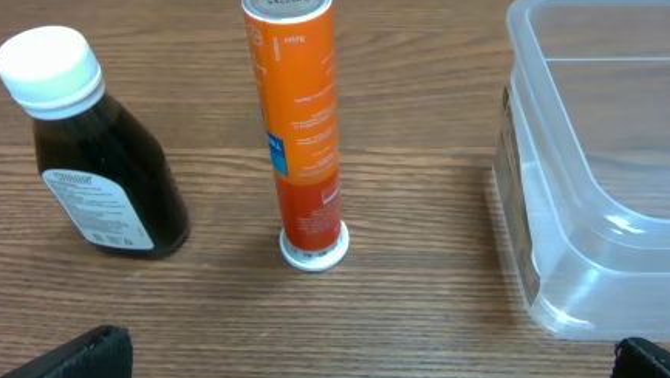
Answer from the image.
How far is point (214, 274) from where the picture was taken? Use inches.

9.8 in

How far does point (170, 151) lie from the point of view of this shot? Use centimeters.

30.2 cm

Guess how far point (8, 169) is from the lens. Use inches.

11.7 in

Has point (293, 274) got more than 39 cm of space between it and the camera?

No

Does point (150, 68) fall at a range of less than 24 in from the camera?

Yes

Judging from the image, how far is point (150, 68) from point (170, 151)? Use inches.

3.3 in

